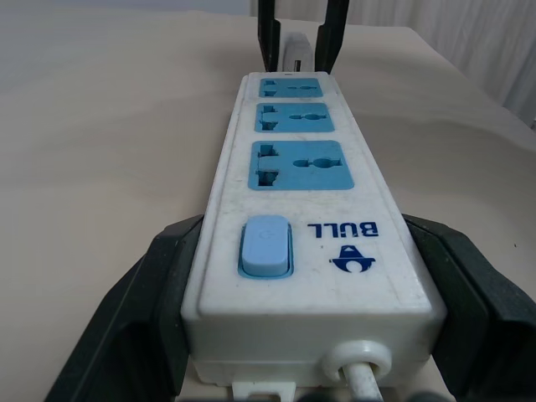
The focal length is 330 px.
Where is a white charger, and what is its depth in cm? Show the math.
Pixel: (295, 51)
Endpoints: (282, 51), (313, 51)
Size in the image = 313 - 282 = 31 px
Real size: about 2.2 cm
Depth = focal length * real size / size in the image = 330 * 2.2 / 31 = 23.4 cm
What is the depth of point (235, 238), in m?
0.083
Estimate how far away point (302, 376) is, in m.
0.082
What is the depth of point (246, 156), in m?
0.122
